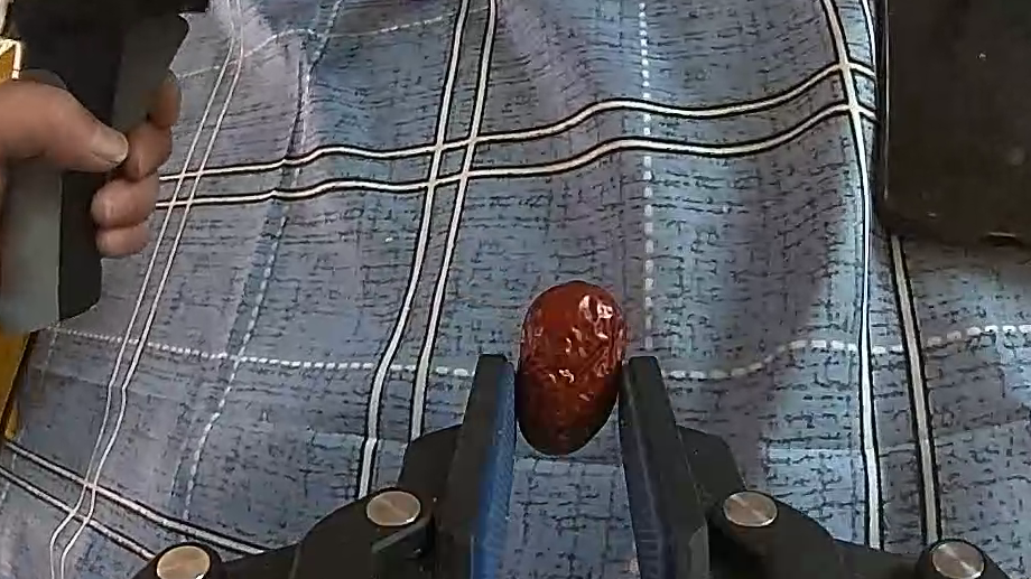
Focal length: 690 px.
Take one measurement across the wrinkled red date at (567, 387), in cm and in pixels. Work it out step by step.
Real span ≈ 3.3 cm
Edge pixels: (558, 456), (581, 282)
Apparent span = sqrt((581 - 558)^2 + (456 - 282)^2) = 176 px
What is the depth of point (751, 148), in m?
0.21
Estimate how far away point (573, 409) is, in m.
0.12
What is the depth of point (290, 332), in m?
0.24
